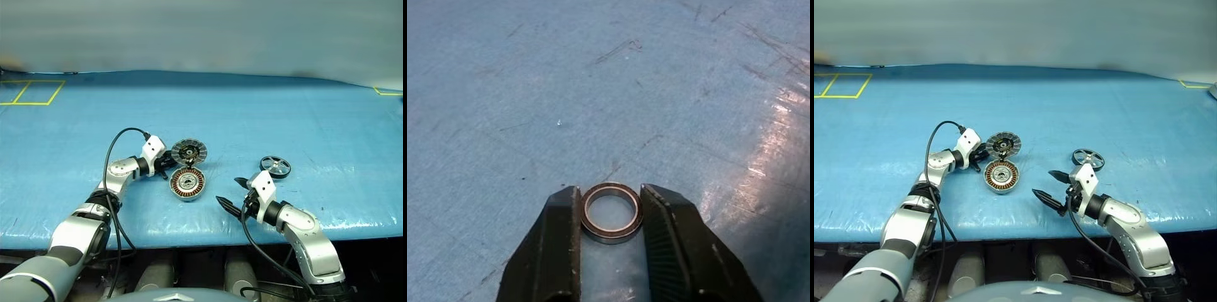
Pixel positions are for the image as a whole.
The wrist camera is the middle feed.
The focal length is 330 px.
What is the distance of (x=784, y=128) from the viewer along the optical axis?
130 mm

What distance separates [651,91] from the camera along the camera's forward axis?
0.147 m

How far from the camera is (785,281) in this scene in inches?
3.54

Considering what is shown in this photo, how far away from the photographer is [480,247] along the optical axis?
9.8 centimetres

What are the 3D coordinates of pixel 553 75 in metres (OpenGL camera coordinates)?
(-0.026, 0.035, -0.158)

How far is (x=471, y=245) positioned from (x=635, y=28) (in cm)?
14.1

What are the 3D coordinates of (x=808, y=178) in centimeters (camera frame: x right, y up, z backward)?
(6.6, -0.9, -11.4)

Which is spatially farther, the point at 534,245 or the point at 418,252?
the point at 418,252

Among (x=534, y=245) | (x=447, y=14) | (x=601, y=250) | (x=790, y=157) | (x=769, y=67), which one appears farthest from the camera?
(x=447, y=14)

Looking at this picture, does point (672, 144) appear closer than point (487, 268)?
No

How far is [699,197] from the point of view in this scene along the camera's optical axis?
4.28 inches

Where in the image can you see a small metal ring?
[612,212]

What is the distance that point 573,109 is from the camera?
14.0cm

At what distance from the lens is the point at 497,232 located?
0.330ft

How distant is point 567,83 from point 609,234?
83 millimetres

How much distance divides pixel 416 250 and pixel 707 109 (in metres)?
0.118

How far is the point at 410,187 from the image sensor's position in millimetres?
114

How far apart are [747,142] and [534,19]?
143mm
